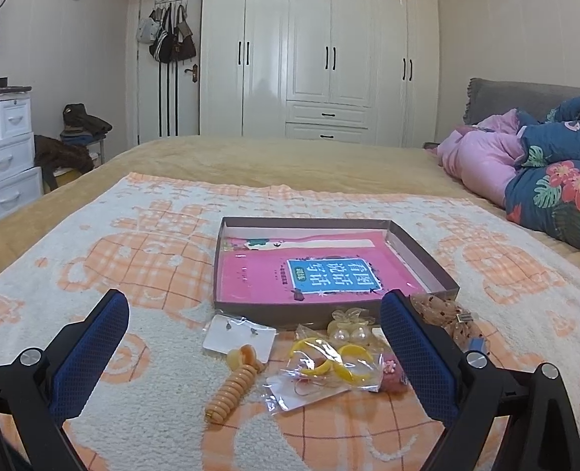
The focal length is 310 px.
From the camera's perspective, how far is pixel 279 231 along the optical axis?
517 millimetres

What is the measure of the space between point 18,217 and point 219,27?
2.588 metres

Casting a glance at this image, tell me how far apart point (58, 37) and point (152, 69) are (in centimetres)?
138.6

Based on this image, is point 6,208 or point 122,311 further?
point 6,208

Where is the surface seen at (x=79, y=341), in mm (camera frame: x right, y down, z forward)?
(-57, 32, 68)

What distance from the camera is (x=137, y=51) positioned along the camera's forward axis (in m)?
2.672

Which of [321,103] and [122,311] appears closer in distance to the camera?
[122,311]

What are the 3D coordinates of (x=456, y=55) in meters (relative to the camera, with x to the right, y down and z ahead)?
(1.655, -1.635, 2.248)

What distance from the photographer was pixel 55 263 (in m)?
0.353

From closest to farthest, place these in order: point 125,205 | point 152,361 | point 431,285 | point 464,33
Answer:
point 152,361 < point 431,285 < point 125,205 < point 464,33

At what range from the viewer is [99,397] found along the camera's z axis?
197 mm

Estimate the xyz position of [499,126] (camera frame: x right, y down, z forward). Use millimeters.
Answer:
(1234, -585, 1396)

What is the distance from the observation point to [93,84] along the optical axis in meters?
2.152

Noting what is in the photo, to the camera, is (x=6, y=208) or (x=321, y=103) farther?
(x=321, y=103)

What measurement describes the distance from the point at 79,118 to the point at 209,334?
2397 mm

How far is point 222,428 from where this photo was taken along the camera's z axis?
0.201 meters

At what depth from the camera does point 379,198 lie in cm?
79.2

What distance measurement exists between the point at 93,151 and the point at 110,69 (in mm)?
1126

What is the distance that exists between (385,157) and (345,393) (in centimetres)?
139.4

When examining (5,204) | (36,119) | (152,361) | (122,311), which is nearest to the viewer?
(122,311)

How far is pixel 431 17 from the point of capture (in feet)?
7.666

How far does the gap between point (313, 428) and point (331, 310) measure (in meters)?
0.131

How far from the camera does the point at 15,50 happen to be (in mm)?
1056
